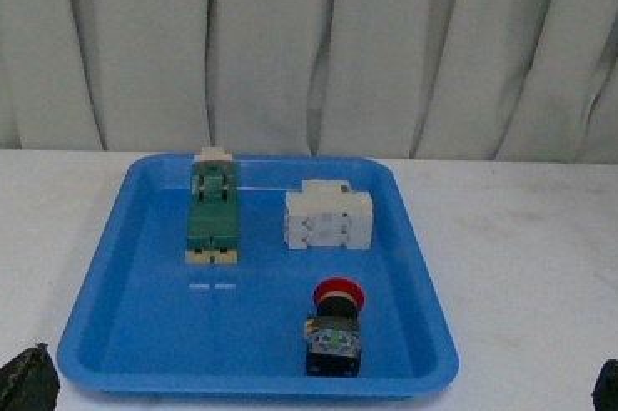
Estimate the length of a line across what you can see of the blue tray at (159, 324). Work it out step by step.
Real size ~ 26.1 cm
Opposite edges: (87, 272), (430, 280)
Size in pixels = sqrt((430 - 87)**2 + (280 - 272)**2) = 343 px
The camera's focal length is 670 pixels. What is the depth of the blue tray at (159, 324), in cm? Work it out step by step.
Depth = focal length * real size / size in pixels = 670 * 26.1 / 343 = 51.0 cm
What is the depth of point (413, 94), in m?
0.70
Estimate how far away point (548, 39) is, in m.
0.66
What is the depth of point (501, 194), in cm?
69.2
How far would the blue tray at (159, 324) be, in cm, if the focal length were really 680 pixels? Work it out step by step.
Depth = focal length * real size / size in pixels = 680 * 26.1 / 343 = 51.7 cm
